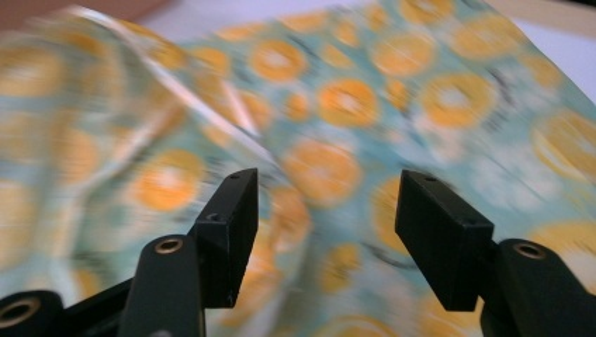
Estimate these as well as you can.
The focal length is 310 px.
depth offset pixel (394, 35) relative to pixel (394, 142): 51 millimetres
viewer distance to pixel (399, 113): 210 millimetres
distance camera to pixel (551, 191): 169 millimetres
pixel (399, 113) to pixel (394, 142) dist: 24 millimetres
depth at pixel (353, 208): 180 millimetres
